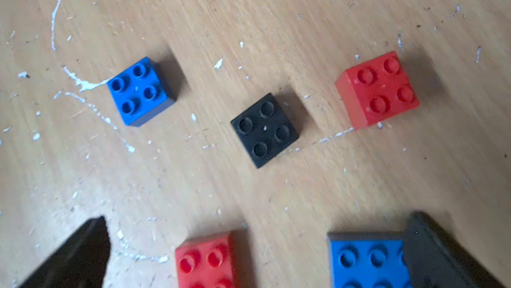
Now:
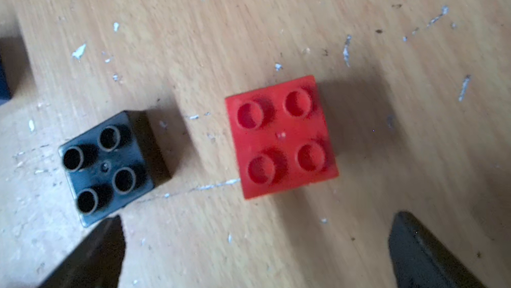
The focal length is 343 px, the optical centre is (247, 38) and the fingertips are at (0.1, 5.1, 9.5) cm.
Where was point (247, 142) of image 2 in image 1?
[364, 93]
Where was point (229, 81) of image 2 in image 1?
[326, 70]
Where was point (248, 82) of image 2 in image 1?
[338, 68]
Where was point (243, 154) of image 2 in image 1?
[363, 99]
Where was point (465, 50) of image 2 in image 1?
[475, 31]
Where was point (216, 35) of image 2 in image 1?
[312, 41]
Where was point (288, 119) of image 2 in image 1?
[387, 75]
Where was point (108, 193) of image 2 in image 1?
[270, 144]
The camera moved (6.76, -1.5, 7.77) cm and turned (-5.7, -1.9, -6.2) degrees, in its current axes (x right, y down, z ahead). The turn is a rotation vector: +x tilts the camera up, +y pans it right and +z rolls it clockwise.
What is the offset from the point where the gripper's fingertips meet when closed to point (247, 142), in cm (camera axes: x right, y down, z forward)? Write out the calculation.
Same point in image 1: (364, 93)
Lens distortion: small
With the camera's turn undone = (364, 93) rotated by (5.7, 1.9, 6.2) degrees = (370, 72)
Disparity in x = 370 - 247 = 123 px
Pixels from centre = 370 - 247 = 123 px
Depth = (focal length * move right - pixels from centre * move ahead) / disparity = (343 * 6.76 - 123 * 7.77) / 123 = (2318.68 - 955.71) / 123 = 1362.97 / 123 = 11.1 cm
Right of the camera ≈ 0.0 cm
Down from the camera ≈ 3.1 cm
Offset = (right, down, depth) - fingertips = (0.0, 3.1, 11.1) - (0.1, 5.1, 9.5) = (-0.1, -2.0, 1.6) cm
Between the fingers? no
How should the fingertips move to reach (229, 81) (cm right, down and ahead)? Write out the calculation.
Same point in image 1: (326, 70)
Lens distortion: small
With the camera's turn undone = (326, 70) rotated by (5.7, 1.9, 6.2) degrees = (335, 45)
Disparity in x = 335 - 229 = 106 px
Pixels from centre = 335 - 247 = 88 px
Depth = (focal length * move right - pixels from centre * move ahead) / disparity = (343 * 6.76 - 88 * 7.77) / 106 = (2318.68 - 683.76) / 106 = 1634.92 / 106 = 15.4 cm
Right of the camera = (x - centre x) * depth / focal length = (229 - 247) * 15.4 / 343 = -0.8 cm
Down from the camera = (y - centre y) * depth / focal length = (81 - 38) * 15.4 / 343 = 1.9 cm
Offset = (right, down, depth) - fingertips = (-0.8, 1.9, 15.4) - (0.1, 5.1, 9.5) = (-0.9, -3.2, 5.9) cm
Between the fingers? no
